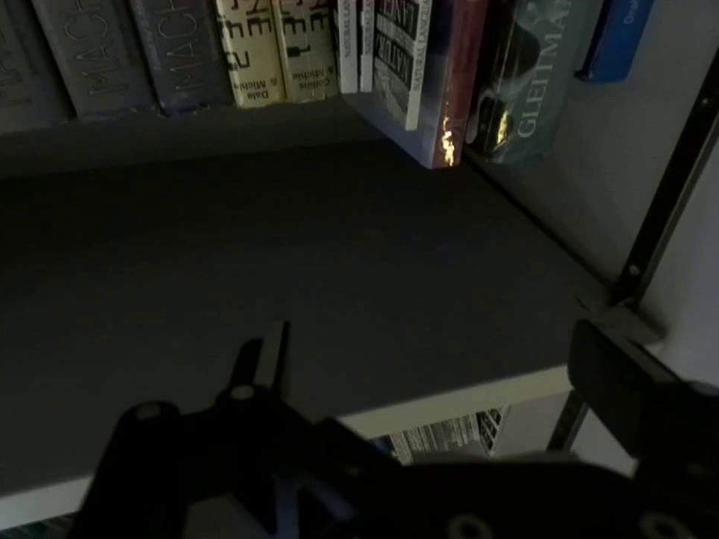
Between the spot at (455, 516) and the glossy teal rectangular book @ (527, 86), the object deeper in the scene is the glossy teal rectangular book @ (527, 86).
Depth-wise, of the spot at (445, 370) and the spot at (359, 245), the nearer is the spot at (445, 370).
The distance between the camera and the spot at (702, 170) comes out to 25 cm.
